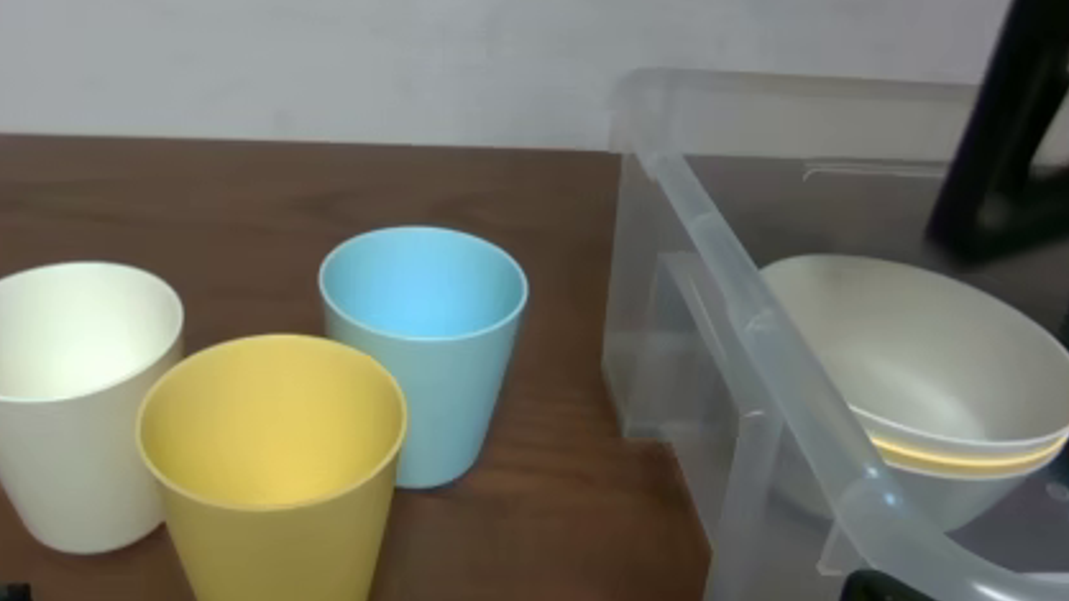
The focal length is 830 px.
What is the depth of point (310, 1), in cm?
54.7
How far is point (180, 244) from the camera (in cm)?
47.7
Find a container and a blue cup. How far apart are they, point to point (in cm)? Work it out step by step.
Container: pixel (694, 111), depth ≈ 35.8 cm
Blue cup: pixel (425, 290), depth ≈ 34.0 cm
Offset across the image ≈ 14.0 cm
Depth offset = 35.8 − 34.0 = 1.8 cm
Total distance = √(offset across the image² + depth offset²) = √(14.0² + 1.8²) = 14.1 cm
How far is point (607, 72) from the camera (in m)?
0.58
